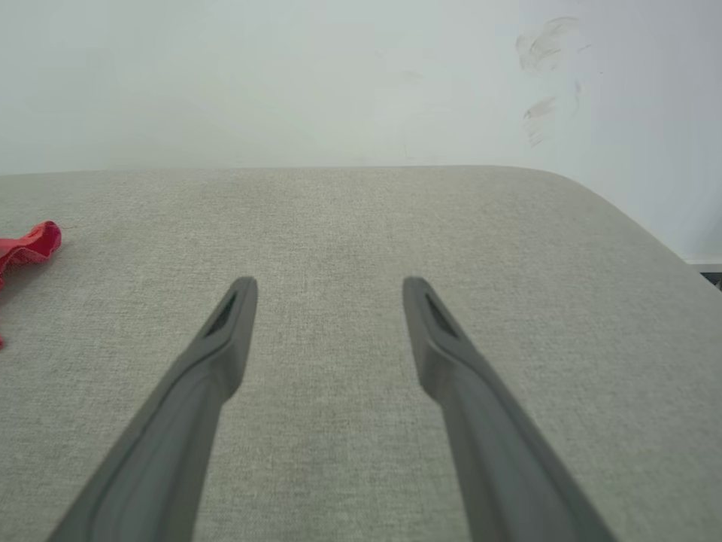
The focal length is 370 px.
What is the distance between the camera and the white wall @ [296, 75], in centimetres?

Roughly 51.8 cm.

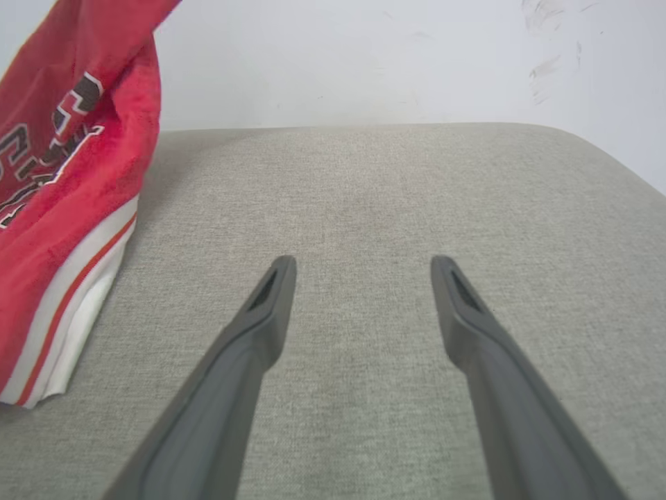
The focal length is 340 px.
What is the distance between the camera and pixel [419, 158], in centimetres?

Roughly 31.4 cm.

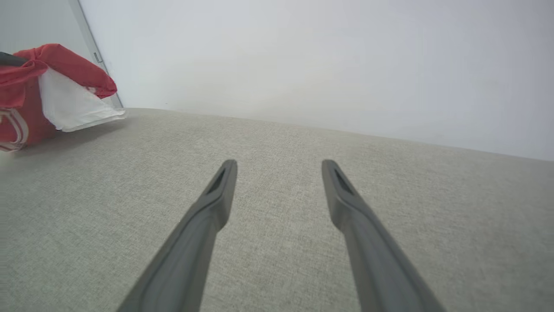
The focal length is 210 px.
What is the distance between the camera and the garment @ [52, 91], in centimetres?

Roughly 31.3 cm.

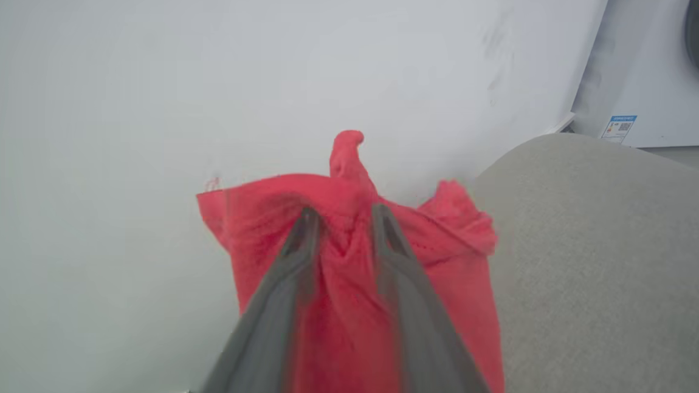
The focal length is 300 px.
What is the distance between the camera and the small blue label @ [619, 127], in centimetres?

Roughly 81.9 cm.

